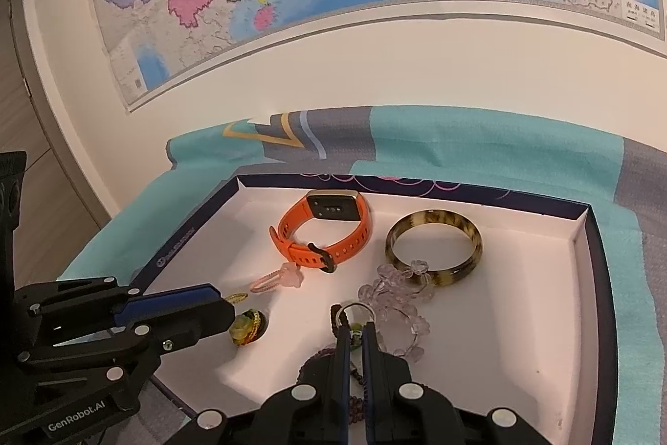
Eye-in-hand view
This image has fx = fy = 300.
[INFO] the orange watch span across: 0.066 m
[INFO] range to the pink clip: 0.190 m
